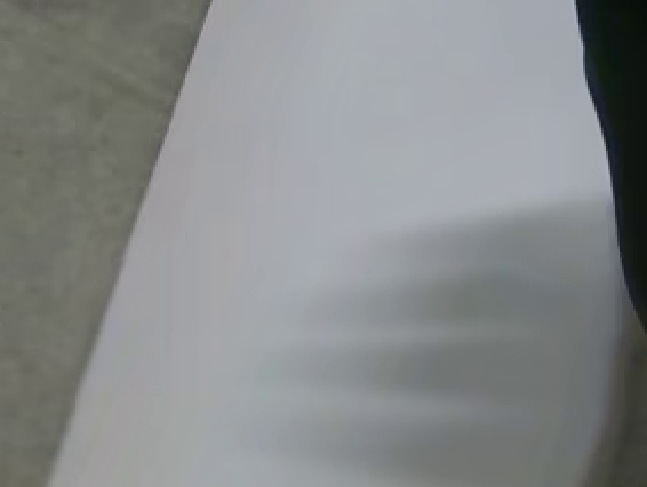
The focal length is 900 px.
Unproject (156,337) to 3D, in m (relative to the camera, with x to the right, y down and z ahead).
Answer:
(-0.091, 0.051, 0.481)

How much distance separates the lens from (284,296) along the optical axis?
1.268 ft

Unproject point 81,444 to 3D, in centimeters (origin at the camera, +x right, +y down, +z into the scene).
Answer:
(-14.1, 11.7, 51.1)

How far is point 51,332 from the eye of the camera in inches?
21.31

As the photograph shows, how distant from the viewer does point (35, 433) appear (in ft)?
1.736

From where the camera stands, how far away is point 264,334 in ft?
1.266

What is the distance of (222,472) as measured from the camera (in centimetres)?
36.9

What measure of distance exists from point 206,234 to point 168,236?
55mm

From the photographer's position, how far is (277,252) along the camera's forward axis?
0.406 meters

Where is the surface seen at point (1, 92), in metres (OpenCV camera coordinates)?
(-0.200, -0.094, 0.539)

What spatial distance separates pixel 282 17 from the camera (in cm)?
50.2

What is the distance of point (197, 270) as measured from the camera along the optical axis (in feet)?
1.537

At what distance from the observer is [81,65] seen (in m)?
0.570
